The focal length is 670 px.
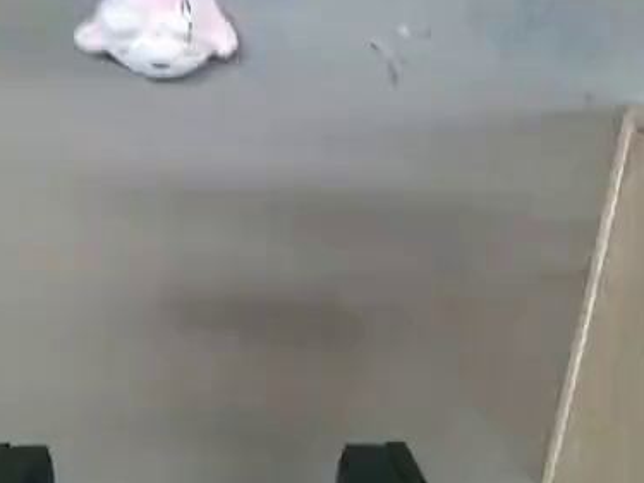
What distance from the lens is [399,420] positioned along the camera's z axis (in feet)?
1.890

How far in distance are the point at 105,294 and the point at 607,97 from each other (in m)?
0.419

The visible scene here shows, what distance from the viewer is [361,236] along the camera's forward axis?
0.536 m

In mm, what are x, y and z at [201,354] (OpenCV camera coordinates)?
(-101, 95, 548)

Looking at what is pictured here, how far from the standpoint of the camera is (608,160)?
53.8 centimetres

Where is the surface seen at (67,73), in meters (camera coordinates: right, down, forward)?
(-0.193, -0.128, 0.487)

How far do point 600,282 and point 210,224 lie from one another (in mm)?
311

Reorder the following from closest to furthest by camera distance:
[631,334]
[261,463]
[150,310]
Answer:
[631,334]
[150,310]
[261,463]

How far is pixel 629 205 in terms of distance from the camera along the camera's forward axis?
51.9 centimetres

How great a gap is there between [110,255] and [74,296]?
48 mm

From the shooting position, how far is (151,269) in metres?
0.528

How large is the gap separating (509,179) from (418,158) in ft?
0.240

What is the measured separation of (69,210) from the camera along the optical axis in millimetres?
511

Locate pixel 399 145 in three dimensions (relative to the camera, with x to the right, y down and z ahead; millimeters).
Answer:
(58, -74, 521)

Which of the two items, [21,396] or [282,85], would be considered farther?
[21,396]

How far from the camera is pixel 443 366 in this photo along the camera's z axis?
568mm

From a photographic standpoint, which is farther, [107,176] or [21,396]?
[21,396]

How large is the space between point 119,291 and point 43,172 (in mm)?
112

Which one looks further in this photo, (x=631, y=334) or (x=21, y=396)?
(x=21, y=396)

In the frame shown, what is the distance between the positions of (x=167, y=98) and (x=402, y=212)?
0.203 m

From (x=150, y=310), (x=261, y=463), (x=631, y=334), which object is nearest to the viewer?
(x=631, y=334)

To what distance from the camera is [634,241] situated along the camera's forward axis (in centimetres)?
50.9

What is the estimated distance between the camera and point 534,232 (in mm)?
547
